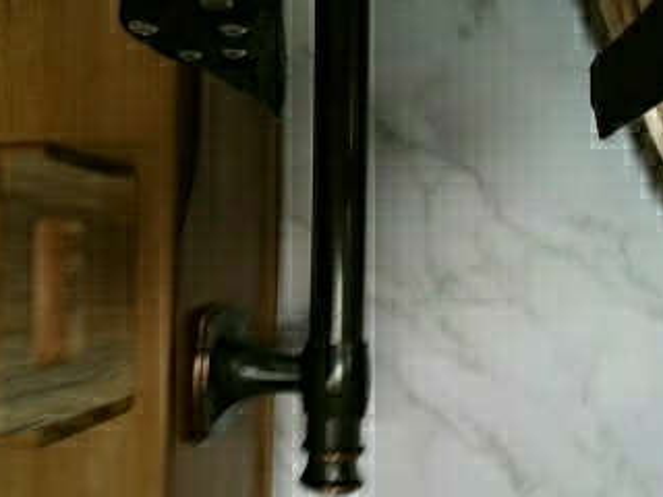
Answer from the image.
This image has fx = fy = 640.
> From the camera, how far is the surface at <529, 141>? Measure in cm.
~30.8 centimetres
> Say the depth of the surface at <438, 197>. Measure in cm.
~31.6 centimetres
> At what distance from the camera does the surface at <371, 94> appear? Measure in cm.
~32.3 centimetres
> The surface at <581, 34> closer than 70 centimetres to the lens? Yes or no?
Yes
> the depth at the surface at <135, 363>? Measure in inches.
~8.2 inches
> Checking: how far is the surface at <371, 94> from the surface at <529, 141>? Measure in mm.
~80 millimetres
